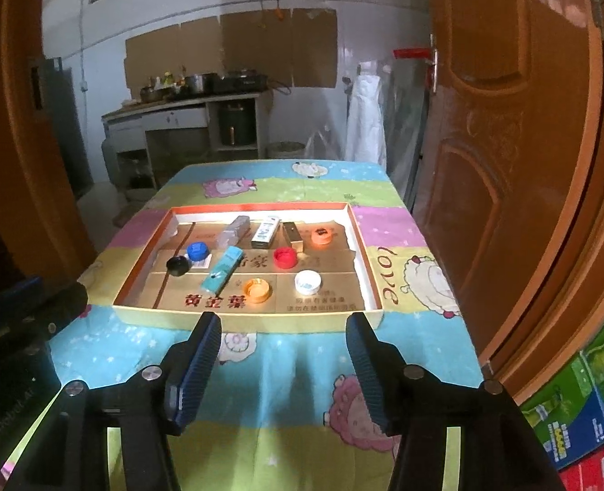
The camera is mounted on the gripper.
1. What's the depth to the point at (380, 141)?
1.429 m.
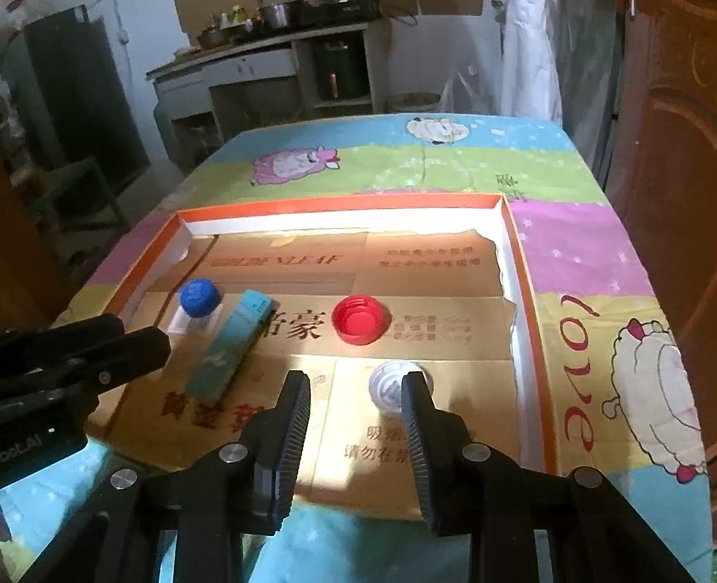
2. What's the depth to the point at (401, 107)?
1.657 m.
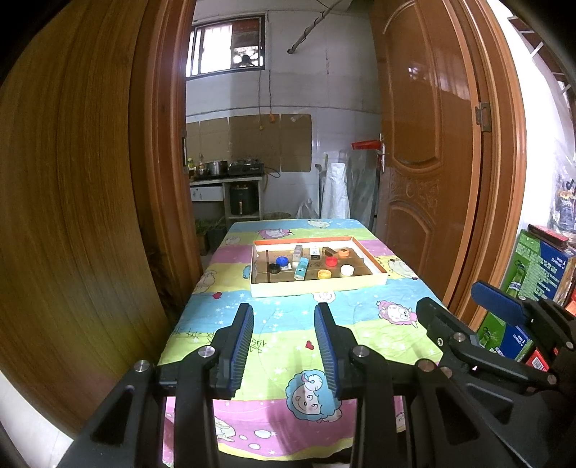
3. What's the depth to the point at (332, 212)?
1.771 m.
